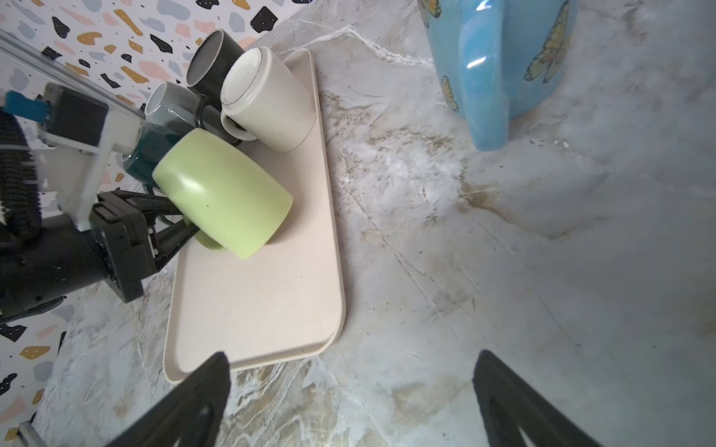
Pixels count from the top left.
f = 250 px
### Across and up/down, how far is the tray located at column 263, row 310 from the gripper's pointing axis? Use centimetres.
10 centimetres left / 11 centimetres down

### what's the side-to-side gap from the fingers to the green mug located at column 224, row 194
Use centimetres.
12 centimetres left

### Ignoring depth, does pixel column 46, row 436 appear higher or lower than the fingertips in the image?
lower

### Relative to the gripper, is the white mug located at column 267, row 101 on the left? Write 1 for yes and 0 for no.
1

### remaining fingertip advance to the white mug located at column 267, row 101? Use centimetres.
23 centimetres

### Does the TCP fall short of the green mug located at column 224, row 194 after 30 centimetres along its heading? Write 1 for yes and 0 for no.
0

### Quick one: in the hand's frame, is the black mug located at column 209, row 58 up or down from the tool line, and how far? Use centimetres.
12 centimetres up

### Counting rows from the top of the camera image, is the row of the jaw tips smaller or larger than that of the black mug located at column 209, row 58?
larger

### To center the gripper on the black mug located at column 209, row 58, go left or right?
left

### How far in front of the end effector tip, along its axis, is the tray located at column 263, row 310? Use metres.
0.14 metres

